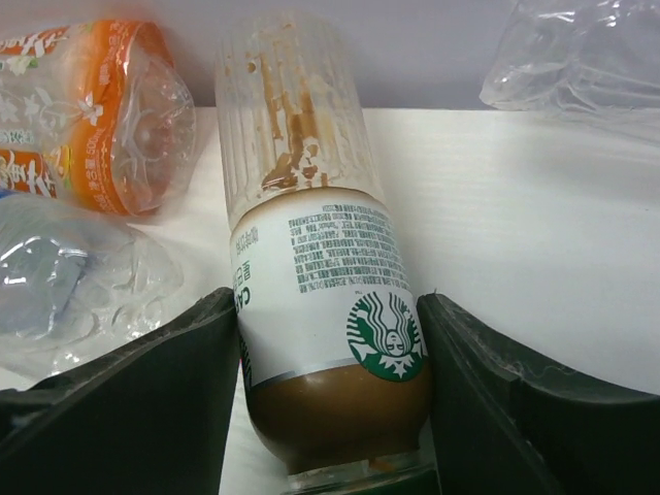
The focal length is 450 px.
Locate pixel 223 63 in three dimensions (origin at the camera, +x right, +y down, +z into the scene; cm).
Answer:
(-3.8, -6.6, 16.0)

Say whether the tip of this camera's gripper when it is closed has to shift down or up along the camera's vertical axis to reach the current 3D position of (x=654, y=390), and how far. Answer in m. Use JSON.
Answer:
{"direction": "down", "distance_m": 0.022}

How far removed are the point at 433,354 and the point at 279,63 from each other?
10.3 cm

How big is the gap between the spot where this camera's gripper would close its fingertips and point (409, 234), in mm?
39

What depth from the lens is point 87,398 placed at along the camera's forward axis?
6.3 cm

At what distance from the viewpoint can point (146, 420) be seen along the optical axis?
64 millimetres

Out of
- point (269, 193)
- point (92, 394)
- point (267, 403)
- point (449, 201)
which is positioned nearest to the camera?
point (92, 394)

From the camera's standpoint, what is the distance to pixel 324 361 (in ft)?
0.332

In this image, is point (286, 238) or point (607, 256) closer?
point (286, 238)

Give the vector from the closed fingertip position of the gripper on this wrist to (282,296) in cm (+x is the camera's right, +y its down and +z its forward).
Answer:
(-1.2, -0.6, -3.8)

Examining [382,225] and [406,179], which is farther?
[406,179]

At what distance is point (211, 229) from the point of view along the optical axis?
0.193 metres

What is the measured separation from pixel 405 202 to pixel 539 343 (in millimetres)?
67

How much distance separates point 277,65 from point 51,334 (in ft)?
0.366

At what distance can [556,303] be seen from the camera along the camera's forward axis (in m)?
0.139

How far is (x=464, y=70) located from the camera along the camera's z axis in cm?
16.6

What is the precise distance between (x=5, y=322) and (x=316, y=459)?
0.106m

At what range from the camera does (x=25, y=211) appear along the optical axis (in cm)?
15.6

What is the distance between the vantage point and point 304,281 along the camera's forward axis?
11.2 cm

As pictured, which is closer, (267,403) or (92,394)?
(92,394)

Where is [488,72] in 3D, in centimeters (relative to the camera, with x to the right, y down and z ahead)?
(5.8, -6.4, 16.1)

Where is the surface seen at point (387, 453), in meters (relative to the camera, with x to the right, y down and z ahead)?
(0.013, 0.046, 0.100)

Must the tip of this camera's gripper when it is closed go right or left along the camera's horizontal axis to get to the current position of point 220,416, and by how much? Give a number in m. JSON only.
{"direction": "left", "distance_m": 0.025}

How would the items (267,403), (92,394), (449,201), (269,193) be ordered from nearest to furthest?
(92,394) < (267,403) < (269,193) < (449,201)

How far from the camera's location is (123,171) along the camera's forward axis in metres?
0.184

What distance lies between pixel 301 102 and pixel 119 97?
8.9 cm

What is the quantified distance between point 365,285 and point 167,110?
134 mm
